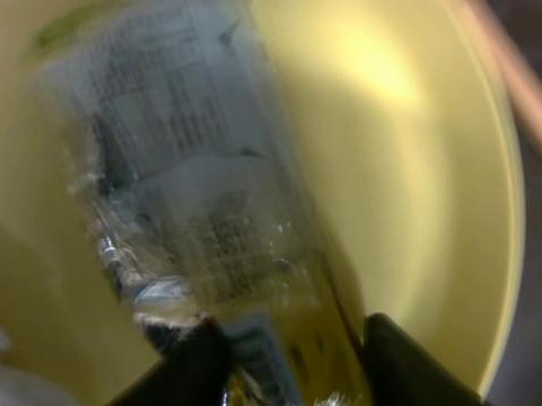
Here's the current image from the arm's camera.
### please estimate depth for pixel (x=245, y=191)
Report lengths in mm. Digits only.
82

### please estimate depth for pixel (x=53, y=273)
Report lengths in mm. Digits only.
93

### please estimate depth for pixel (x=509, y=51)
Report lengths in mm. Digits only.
99

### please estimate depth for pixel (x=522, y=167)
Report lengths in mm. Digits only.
102

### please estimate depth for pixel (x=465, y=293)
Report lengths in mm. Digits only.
100

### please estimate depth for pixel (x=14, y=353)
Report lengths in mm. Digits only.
93

